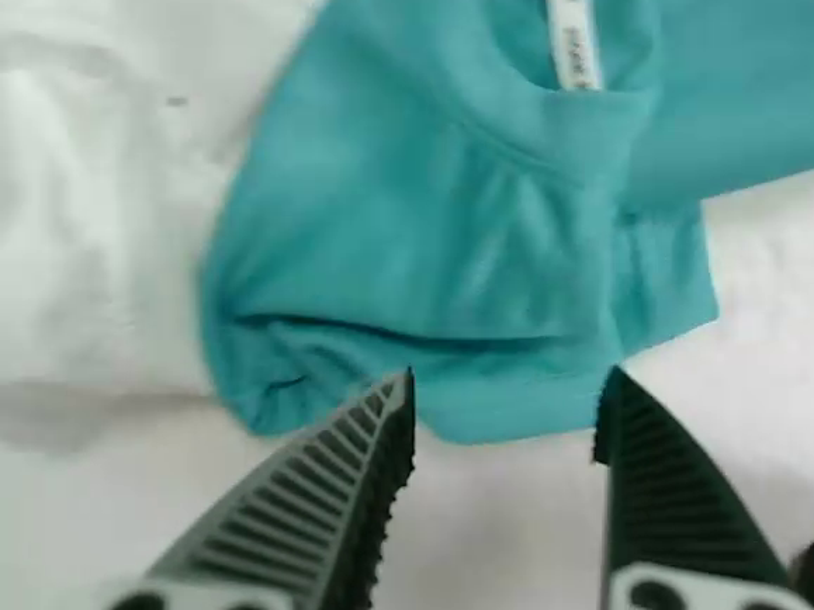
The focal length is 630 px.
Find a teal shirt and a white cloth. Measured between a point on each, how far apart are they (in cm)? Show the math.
Teal shirt: at (464, 217), depth ≈ 18.7 cm
White cloth: at (85, 146), depth ≈ 18.1 cm
Gap across the image ≈ 10.9 cm
Depth gap = 18.7 - 18.1 = 0.6 cm
Straight-line distance = sqrt(gap across the image^2 + depth gap^2) = sqrt(10.9^2 + 0.6^2) = 10.9 cm
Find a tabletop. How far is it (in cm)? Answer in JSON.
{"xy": [787, 343], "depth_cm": 18.0}
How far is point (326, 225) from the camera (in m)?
0.192
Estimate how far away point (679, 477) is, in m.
0.097
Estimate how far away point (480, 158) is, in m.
0.185
